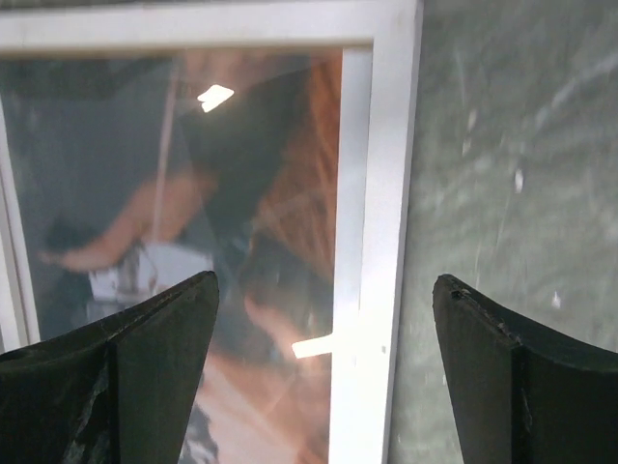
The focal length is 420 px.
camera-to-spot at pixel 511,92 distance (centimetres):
19.9
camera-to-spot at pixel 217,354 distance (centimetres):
30.8
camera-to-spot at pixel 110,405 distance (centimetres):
8.5
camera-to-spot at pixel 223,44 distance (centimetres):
24.9
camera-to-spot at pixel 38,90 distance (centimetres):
31.7
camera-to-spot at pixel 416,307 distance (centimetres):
24.4
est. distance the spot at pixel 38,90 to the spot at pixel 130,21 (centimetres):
10.2
